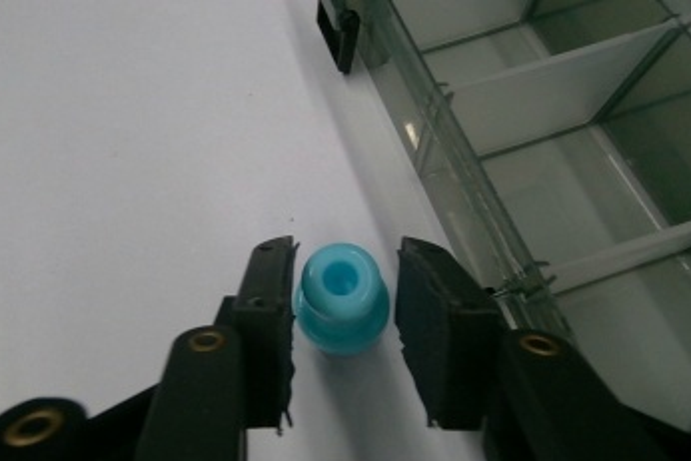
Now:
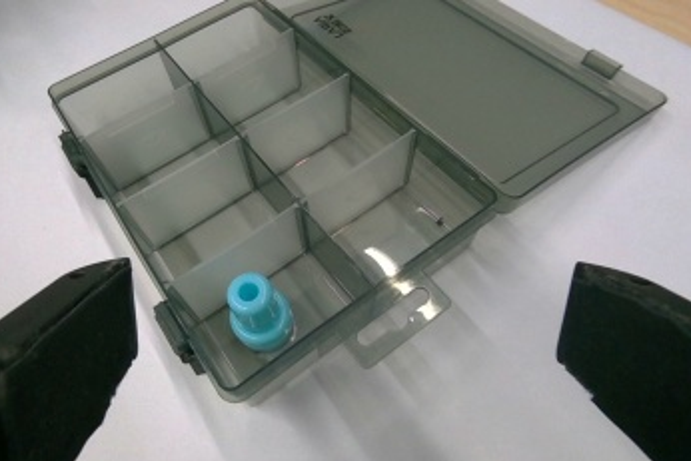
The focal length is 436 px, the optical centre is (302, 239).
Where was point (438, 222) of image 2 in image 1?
out of view
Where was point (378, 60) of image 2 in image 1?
out of view
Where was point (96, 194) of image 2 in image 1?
[343, 63]
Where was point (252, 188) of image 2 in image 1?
[591, 120]
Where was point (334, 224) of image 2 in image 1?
out of view
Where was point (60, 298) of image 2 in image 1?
on the gripper
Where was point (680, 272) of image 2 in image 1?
out of view
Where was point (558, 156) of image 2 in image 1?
out of view
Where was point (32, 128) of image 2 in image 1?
out of view
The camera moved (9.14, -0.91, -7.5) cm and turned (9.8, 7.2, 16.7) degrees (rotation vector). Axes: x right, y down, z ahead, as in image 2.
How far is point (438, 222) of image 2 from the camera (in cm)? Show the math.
In image 1: out of view, so can't triangulate
Depth by eye ~ 21.4 cm
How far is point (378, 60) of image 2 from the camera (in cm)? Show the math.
In image 1: out of view, so can't triangulate
Depth by eye ~ 27.2 cm
